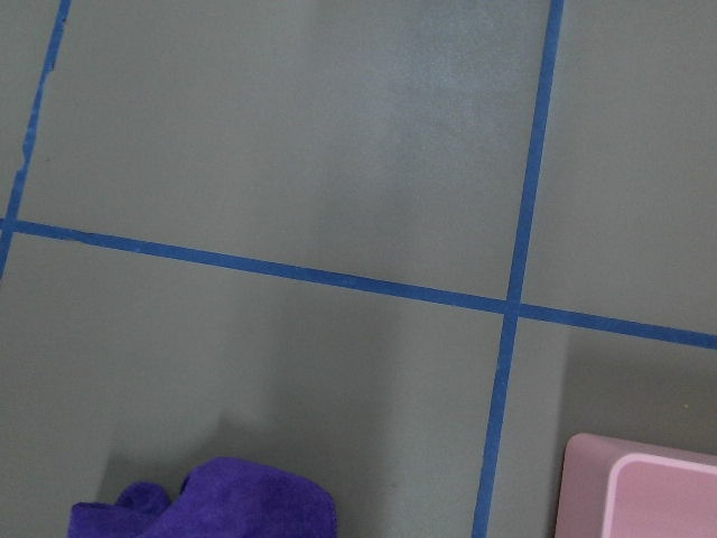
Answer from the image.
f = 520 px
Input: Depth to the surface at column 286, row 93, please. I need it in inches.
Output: ~16.2 inches
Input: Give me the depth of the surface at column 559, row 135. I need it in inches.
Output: ~15.3 inches
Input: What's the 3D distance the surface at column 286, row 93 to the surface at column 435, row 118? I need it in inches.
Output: ~4.7 inches
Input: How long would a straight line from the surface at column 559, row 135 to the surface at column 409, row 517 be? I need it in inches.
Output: ~11.9 inches
